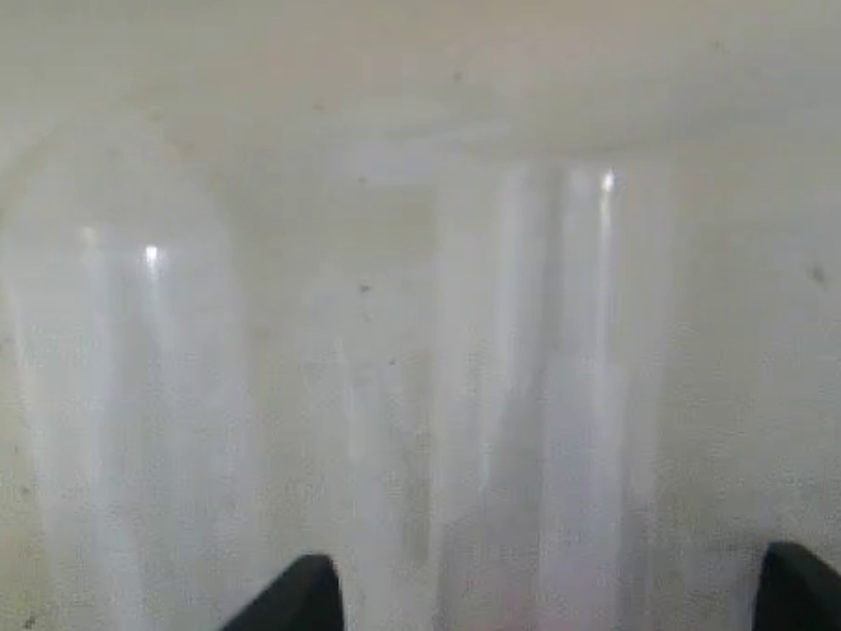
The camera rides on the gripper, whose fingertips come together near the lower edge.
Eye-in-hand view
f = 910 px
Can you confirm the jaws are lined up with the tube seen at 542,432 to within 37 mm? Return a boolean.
true
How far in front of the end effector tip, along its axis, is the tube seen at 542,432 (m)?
0.010 m
